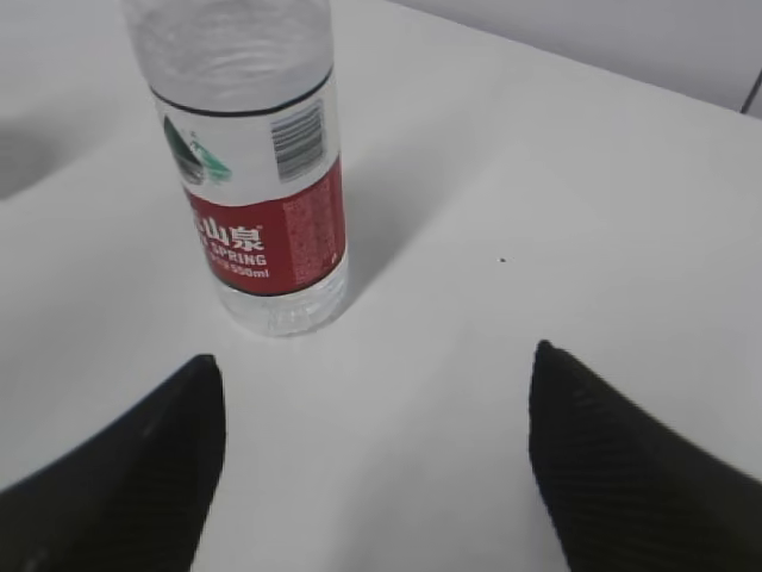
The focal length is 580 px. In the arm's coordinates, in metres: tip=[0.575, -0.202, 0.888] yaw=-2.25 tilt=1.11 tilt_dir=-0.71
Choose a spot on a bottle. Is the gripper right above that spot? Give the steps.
Bottle: pixel (239, 70)
Where the gripper would land: (355, 537)
Offset right in the picture: about -0.039 m
Offset up in the picture: about 0.091 m
Picture right, in the arm's axes = (cos(yaw), sin(yaw)) = (cos(-2.25), sin(-2.25)) = (-0.628, -0.778)
Picture up, in the arm's axes = (-sin(yaw), cos(yaw)) = (0.778, -0.628)
Move = offset right * picture right + offset up * picture up = -0.039 * (-0.628, -0.778) + 0.091 * (0.778, -0.628) = (0.095, -0.027) m
Target = tip + move = (0.575, -0.202) + (0.095, -0.027) = (0.670, -0.229) m
Length of the move = sqrt(0.095^2 + (-0.027)^2) = 0.099 m
Lined up (within 0.02 m)? 0.099 >= 0.02, so no
